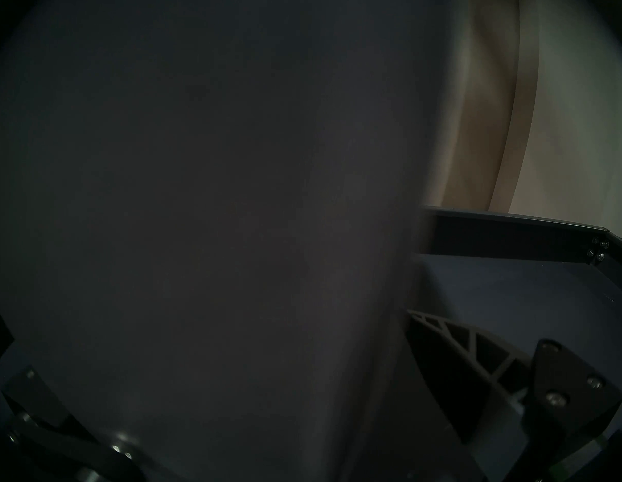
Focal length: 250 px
Of the point at column 486, row 282 and the point at column 507, row 101, the one with the larger depth is the point at column 507, row 101.
The distance from the camera to the point at column 481, row 133 is 1274 mm.
As the crow flies, the point at column 456, row 133 to the point at column 540, row 327 is 1432 mm.
Looking through the camera, the point at column 540, row 327 is about 176 mm away.
Relative to the camera, the point at column 456, row 133 sits at a depth of 1283 mm.
